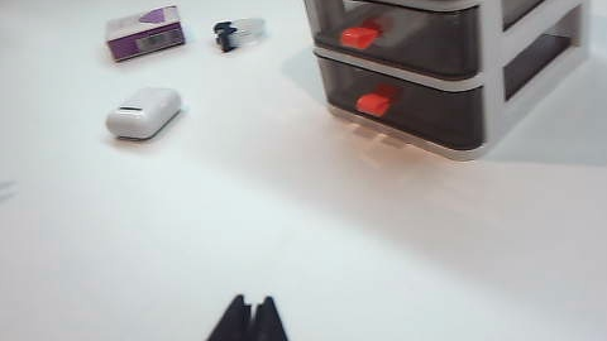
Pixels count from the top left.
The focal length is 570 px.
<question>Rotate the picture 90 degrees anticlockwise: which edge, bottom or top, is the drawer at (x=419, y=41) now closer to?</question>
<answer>Top</answer>
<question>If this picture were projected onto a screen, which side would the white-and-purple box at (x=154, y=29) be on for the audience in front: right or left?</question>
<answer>Left</answer>
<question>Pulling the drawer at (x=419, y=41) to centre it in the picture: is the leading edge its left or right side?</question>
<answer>Left</answer>
